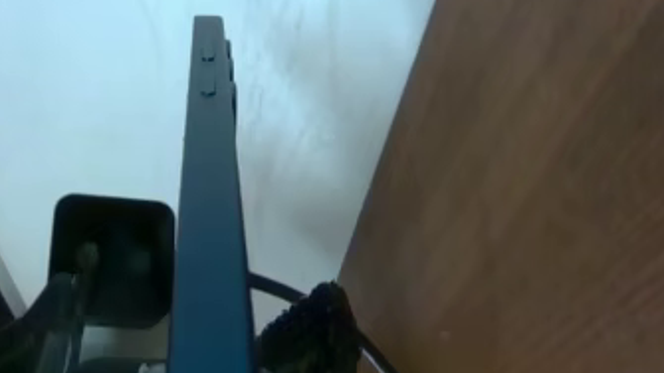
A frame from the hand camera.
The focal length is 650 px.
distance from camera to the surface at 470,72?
The depth is 47.3 centimeters.
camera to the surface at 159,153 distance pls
Approximately 51.0 centimeters.
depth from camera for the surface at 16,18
35.9 centimeters or so.
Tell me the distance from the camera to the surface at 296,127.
55.6 centimeters from the camera.
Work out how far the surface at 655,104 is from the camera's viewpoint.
About 34.3 centimeters.
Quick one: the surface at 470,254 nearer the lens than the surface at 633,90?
no
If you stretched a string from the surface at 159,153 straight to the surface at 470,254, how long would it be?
~26.1 centimeters
